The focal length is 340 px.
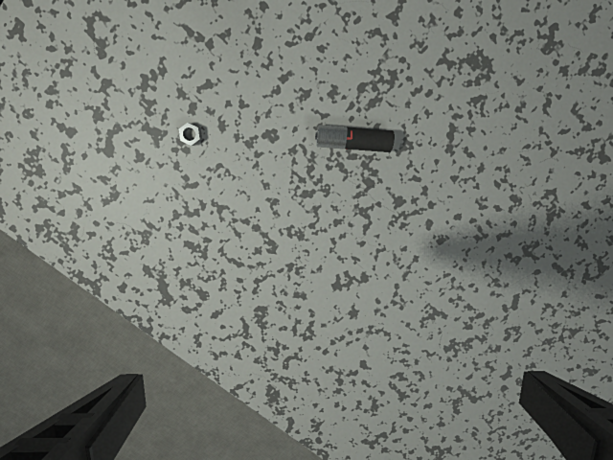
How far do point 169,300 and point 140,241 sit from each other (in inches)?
1.97

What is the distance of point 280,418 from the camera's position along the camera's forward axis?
11.33 inches

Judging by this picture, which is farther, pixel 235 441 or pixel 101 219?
pixel 235 441

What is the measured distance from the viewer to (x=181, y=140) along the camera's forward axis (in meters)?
0.227

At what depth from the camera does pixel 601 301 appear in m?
0.265

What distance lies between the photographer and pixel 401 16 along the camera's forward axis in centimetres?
21.7

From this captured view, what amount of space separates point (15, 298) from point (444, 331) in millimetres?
1228

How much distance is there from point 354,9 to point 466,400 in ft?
1.012

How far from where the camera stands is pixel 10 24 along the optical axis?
21.5 cm

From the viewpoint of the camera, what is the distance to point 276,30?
0.714ft

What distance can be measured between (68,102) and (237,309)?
0.183 meters

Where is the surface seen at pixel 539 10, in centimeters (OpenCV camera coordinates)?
(14.8, -14.0, 21.7)

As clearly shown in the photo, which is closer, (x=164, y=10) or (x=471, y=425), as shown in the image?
(x=164, y=10)

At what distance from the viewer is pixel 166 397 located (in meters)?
1.097

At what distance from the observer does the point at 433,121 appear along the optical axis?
23.2cm

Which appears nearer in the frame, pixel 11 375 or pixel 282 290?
pixel 282 290

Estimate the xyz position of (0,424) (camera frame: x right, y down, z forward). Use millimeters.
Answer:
(-1000, 634, 1114)

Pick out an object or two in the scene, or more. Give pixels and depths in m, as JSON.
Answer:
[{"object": "battery", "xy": [354, 138], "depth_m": 0.220}, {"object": "nut", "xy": [184, 135], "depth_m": 0.228}]
